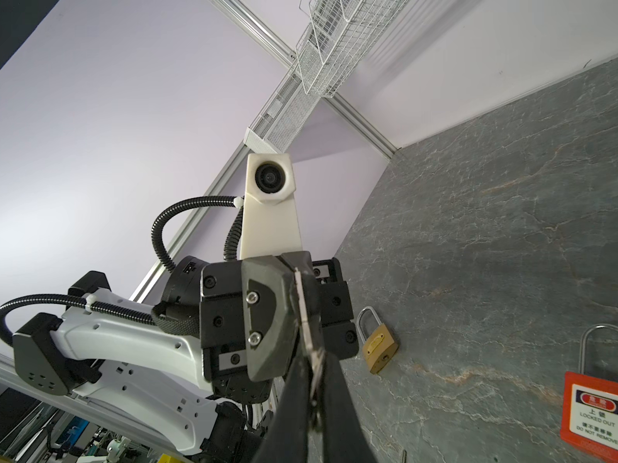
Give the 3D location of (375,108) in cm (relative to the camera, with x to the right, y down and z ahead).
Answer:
(19.8, -34.2, 75.7)

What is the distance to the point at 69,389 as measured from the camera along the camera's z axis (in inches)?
12.46

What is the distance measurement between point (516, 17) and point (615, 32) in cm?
12.2

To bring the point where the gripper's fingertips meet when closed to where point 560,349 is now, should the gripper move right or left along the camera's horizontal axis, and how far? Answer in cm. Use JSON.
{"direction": "right", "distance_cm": 21.8}

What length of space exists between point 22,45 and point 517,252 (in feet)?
3.59

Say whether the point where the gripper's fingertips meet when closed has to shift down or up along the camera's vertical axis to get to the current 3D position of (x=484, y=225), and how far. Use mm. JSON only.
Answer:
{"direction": "up", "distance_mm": 55}

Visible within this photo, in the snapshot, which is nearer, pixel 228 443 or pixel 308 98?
pixel 228 443

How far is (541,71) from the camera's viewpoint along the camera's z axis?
420mm

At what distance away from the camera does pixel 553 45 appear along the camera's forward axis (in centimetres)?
38.5

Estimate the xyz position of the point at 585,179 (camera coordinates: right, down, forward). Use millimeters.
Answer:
(306, -54, 280)

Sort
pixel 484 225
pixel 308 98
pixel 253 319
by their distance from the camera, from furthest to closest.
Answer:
pixel 308 98 > pixel 484 225 > pixel 253 319

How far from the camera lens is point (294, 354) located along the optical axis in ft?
0.40

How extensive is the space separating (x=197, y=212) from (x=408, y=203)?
0.55 meters

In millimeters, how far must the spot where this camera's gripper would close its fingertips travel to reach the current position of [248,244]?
103

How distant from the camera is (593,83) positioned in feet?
1.10

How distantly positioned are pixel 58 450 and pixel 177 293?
0.96 m

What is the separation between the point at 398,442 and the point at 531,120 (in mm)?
469

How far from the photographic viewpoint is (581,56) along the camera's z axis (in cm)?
37.0

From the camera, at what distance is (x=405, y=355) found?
1.185 ft

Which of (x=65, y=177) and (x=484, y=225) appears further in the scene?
(x=65, y=177)

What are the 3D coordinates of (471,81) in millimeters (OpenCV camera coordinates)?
(330, -285, 512)

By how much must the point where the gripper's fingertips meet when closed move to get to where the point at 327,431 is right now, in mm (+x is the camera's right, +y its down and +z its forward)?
(4, -3, -32)

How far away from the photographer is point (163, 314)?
0.24 m

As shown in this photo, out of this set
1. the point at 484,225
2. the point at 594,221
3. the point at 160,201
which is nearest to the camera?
the point at 594,221

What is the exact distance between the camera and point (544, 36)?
384mm

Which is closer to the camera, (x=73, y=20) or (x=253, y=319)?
(x=253, y=319)

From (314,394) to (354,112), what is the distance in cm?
86.1
